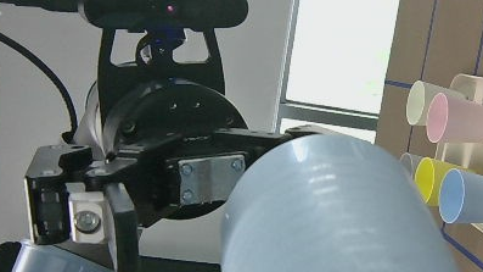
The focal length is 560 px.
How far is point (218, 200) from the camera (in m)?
0.252
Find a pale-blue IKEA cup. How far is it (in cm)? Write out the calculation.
Location: (473, 198)
Edge pixels: (477, 175), (477, 222)
Span in the image = 222 − 175 = 47 px
Actual span ≈ 6.4 cm
Distance from the camera = focal length × actual span / span in the image = 560 × 6.4 / 47 = 76.3 cm
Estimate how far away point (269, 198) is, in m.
0.148
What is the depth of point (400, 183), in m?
0.154
